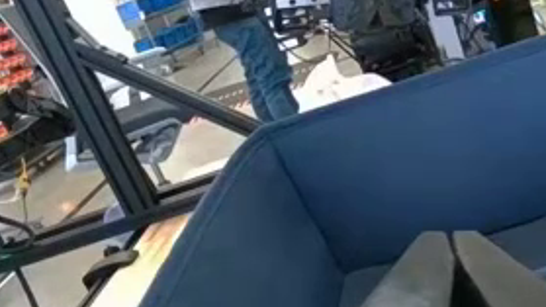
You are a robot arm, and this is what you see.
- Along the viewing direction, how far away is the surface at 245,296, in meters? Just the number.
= 0.364
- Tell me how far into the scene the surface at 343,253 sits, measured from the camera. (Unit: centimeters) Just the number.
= 49.7
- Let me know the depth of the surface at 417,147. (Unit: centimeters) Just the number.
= 45.7
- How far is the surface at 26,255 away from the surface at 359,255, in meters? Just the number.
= 0.527
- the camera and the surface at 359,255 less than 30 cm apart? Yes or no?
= No
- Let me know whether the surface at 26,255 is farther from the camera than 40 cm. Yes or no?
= Yes
